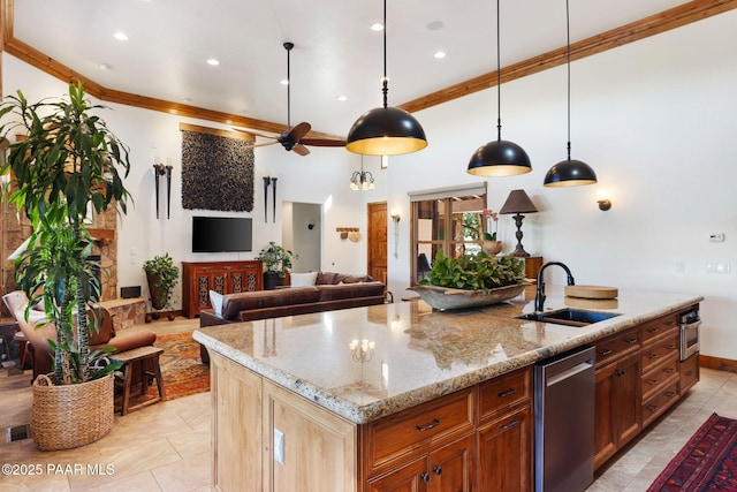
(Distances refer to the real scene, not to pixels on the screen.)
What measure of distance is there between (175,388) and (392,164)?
5.81 m

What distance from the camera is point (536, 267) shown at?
547 cm

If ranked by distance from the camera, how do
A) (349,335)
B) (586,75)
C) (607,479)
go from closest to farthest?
(349,335) < (607,479) < (586,75)

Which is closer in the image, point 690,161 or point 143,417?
point 143,417

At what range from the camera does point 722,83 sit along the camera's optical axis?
4.13m

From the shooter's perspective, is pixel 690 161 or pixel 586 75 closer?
pixel 690 161

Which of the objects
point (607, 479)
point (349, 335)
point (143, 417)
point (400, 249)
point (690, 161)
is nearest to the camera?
point (349, 335)

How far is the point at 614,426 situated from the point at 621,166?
3.63 meters

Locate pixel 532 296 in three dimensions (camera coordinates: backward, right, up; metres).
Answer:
(-3.39, 1.39, -0.43)

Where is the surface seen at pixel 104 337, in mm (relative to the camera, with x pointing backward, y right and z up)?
(-3340, -2210, -761)

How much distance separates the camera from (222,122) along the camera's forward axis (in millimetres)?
7934

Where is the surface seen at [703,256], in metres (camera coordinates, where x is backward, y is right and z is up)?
(-4.25, 3.56, -0.11)

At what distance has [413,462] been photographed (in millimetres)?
1301

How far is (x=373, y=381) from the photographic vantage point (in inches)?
50.8

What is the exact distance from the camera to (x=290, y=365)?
1.46 meters

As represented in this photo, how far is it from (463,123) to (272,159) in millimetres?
4127

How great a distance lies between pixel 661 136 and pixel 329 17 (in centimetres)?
398

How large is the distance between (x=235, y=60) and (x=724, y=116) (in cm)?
584

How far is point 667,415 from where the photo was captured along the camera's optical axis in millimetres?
3121

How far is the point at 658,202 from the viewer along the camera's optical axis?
4.56 metres

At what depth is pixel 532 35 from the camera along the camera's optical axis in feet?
16.2

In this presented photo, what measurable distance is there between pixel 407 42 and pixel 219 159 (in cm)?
450

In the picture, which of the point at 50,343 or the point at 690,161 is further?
the point at 690,161
